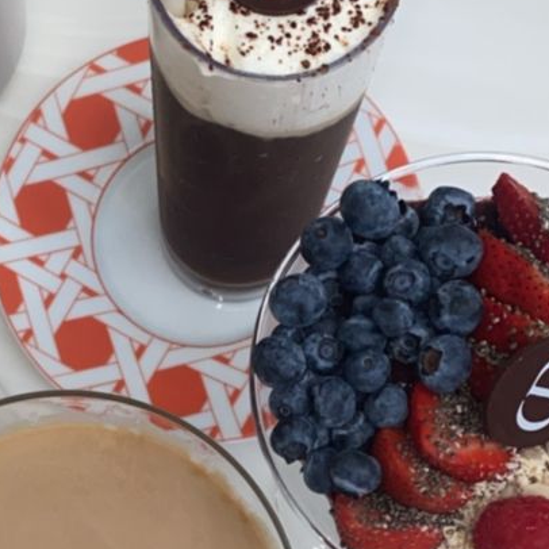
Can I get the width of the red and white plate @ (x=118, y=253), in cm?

approximately 13.1 cm

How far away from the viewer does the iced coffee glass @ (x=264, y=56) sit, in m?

approximately 0.438 m

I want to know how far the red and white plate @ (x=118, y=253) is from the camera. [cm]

approximately 54.5 cm

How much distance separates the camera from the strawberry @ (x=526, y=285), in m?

approximately 0.445 m

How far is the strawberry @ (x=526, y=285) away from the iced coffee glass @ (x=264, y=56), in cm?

approximately 8.7 cm

